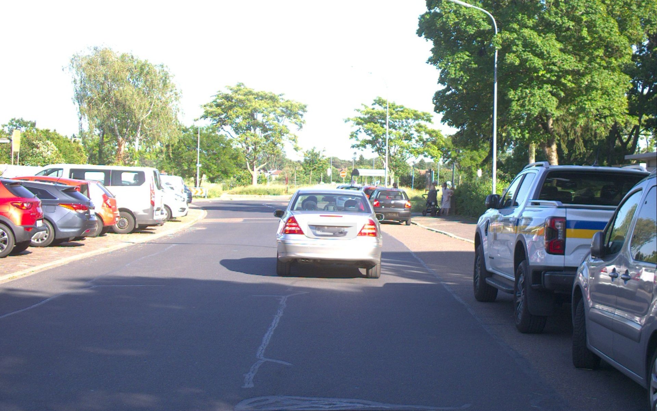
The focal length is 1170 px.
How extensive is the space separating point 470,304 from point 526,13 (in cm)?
3257

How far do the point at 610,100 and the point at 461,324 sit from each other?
3456 cm

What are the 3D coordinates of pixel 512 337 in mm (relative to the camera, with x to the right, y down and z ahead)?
(1982, 1435, 12468)

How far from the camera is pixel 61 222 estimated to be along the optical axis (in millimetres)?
25800

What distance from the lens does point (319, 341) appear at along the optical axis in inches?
449

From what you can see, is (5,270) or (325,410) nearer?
(325,410)

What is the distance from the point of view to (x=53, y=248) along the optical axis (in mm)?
25018

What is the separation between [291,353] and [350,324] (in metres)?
2.49

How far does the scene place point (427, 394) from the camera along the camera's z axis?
352 inches

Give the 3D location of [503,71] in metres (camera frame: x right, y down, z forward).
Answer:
(7.25, -5.31, 48.13)

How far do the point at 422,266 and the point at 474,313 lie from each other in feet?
25.9

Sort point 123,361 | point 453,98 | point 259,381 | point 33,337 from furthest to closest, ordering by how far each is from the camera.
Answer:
point 453,98 > point 33,337 > point 123,361 > point 259,381

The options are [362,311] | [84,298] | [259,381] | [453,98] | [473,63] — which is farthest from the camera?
[453,98]

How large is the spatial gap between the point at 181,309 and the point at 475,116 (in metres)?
38.1

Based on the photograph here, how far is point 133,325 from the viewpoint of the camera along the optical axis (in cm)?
1257

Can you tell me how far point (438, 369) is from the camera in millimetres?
10030

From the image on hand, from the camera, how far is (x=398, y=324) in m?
13.2

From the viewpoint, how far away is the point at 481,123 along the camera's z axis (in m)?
52.6

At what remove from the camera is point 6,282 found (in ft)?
57.9

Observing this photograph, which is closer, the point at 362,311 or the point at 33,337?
the point at 33,337

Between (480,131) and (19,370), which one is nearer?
(19,370)

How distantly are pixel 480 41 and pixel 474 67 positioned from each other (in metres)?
2.54

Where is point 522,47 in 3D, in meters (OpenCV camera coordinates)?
(7.65, -5.96, 45.83)
